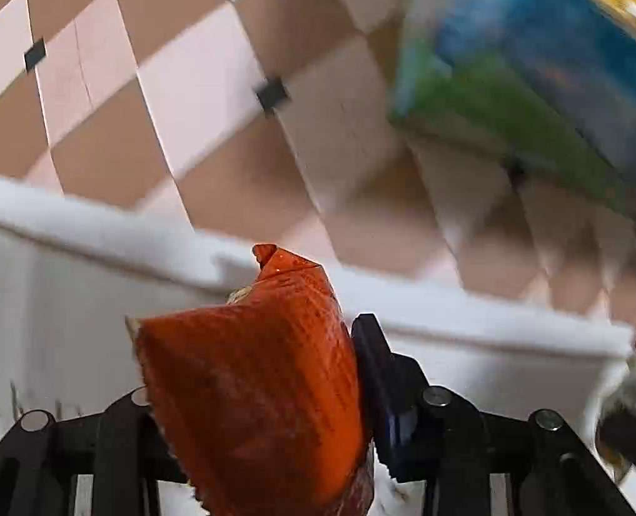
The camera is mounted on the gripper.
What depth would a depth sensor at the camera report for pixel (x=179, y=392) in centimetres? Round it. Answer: 5 cm
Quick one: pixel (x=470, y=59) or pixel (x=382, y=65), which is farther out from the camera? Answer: Pixel (x=382, y=65)
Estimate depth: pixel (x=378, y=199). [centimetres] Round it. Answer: 15 cm
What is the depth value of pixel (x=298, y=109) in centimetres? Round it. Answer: 15 cm
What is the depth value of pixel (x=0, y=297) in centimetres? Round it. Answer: 13 cm
